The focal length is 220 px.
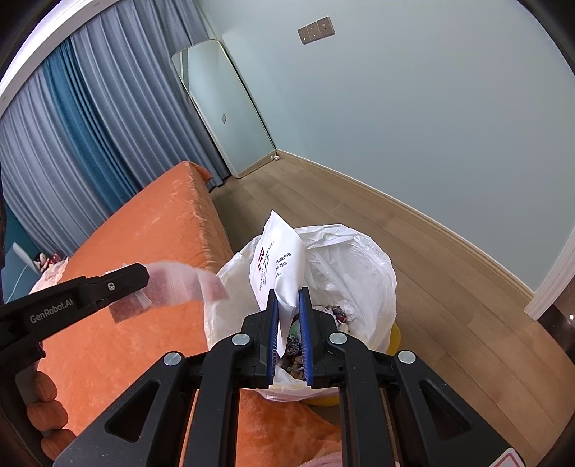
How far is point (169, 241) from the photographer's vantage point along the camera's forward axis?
0.563 metres

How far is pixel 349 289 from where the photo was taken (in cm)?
37.1

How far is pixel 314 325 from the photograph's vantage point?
9.1 centimetres

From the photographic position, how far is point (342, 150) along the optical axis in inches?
44.48

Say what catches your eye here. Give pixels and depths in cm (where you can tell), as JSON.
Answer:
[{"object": "bin", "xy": [359, 265], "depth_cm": 31.9}, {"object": "wrapper", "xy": [183, 283]}, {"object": "white hotel paper packet", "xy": [277, 262]}, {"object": "mirror", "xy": [222, 107]}]

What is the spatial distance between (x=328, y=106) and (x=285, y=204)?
65.2 cm

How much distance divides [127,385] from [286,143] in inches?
72.94

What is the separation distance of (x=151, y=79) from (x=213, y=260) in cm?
186.0

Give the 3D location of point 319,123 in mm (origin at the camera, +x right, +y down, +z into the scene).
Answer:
(175, -681, 1151)

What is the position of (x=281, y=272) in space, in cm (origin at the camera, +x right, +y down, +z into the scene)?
(-0.4, 1.8, 12.9)

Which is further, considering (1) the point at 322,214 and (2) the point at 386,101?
(1) the point at 322,214

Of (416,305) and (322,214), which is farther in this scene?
(322,214)

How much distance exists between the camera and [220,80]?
5.040 feet

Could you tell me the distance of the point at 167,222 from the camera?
0.667 metres

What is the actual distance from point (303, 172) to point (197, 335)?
4.878ft

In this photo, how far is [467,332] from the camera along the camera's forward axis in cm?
52.2

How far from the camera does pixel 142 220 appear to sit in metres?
0.814

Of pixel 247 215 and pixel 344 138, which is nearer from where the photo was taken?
pixel 344 138
